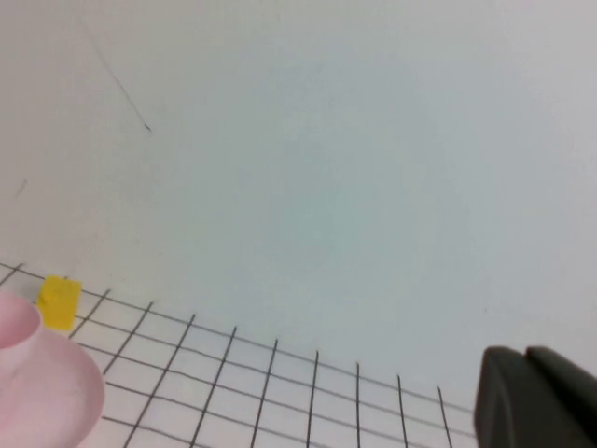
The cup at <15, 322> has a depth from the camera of 476 mm.
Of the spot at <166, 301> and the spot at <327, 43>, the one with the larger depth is the spot at <166, 301>.
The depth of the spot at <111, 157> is 585 mm.
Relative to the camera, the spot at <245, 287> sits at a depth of 639 mm.
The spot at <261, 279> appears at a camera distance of 634 mm.
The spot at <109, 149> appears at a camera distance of 582 mm.
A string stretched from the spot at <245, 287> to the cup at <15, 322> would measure 242 mm.
